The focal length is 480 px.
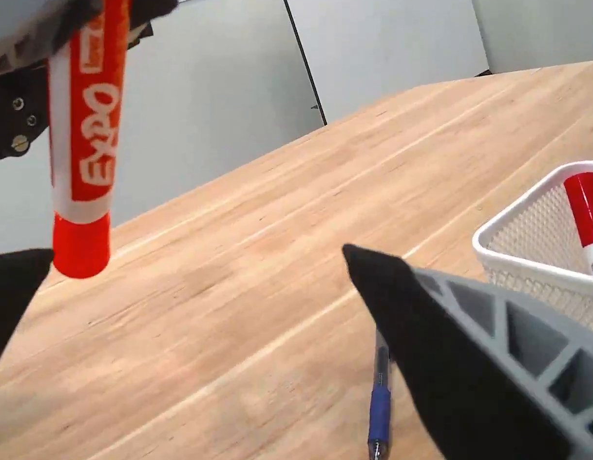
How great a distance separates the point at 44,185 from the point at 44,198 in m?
0.056

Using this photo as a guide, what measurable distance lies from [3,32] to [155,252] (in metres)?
0.564

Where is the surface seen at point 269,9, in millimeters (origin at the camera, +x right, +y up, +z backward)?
(-97, 1062, -2181)

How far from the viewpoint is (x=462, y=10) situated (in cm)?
254.6

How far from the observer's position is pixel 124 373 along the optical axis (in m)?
0.396

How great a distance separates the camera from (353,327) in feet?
1.246

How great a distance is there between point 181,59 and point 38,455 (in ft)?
6.306

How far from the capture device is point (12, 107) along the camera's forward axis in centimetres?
14.4

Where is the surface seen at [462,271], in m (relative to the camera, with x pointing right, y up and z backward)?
(0.131, -0.034, -0.401)

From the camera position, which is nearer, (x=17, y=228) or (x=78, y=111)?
(x=78, y=111)

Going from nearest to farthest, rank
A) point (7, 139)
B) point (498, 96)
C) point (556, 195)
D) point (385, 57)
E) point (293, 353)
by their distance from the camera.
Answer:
1. point (7, 139)
2. point (556, 195)
3. point (293, 353)
4. point (498, 96)
5. point (385, 57)

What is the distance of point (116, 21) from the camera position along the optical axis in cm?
8.1

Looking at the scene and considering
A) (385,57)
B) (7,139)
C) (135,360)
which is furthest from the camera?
(385,57)

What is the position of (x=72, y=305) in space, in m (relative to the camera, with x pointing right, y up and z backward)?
(-0.262, -0.097, -0.546)

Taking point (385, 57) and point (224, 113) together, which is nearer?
point (224, 113)

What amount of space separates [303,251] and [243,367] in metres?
0.172

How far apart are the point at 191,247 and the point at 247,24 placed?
1819 millimetres

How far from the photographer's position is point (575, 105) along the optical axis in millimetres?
650

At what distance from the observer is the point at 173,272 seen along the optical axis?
0.551 m

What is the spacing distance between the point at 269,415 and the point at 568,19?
9.049 ft

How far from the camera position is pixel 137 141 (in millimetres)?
1951

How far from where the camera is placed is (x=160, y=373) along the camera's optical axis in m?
0.388

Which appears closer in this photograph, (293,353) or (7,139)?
(7,139)
